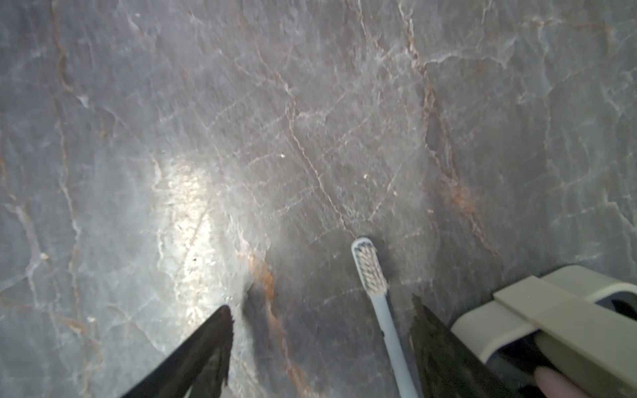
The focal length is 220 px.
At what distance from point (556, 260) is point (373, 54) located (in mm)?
128

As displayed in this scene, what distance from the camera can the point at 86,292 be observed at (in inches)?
4.01

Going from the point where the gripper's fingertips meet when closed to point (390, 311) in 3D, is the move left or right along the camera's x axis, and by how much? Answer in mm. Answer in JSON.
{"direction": "right", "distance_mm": 33}

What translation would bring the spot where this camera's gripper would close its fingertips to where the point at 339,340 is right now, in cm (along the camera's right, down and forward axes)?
(0.9, 1.5, 1.1)

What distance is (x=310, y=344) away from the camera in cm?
10.6

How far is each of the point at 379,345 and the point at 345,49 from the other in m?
0.130

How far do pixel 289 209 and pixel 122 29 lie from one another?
0.105 meters

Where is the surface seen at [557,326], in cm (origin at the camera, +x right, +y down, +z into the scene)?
(8.8, 4.6, 8.3)

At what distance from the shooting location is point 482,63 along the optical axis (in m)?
0.103

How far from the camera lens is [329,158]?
0.103 m

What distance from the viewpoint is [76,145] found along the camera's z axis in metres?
0.100

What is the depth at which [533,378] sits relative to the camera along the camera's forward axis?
0.091 metres

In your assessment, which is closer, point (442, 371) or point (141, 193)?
point (442, 371)

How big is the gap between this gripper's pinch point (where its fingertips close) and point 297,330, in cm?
1.8

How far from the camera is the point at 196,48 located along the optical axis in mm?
100

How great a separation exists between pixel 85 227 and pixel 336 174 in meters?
0.117

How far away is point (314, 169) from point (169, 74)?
7.6cm

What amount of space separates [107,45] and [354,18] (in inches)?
4.35

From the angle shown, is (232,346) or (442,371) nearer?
(442,371)

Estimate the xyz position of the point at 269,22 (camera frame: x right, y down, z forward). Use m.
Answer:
(-0.023, -0.072, 0.100)

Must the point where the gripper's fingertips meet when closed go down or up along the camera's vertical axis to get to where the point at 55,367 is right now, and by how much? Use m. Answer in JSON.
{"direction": "down", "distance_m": 0.024}

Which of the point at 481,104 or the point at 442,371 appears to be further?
the point at 481,104

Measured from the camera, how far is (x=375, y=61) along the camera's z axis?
10.2cm

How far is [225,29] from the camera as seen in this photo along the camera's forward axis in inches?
3.92

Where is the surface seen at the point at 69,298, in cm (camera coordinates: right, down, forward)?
(-11.5, 4.5, 10.2)
